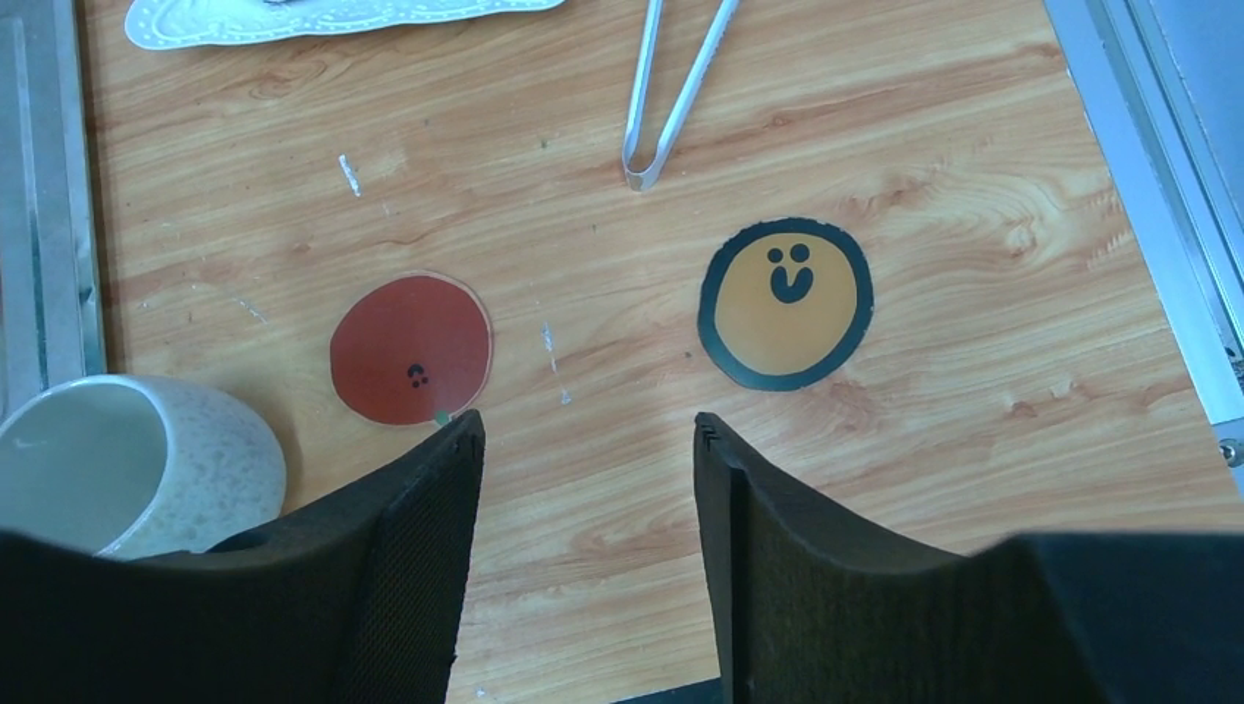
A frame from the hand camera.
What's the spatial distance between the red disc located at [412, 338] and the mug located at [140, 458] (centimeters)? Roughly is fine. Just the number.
14

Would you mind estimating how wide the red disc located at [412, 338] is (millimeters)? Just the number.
86

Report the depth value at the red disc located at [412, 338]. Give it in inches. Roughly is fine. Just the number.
13

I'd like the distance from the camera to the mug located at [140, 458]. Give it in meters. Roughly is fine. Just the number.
0.30

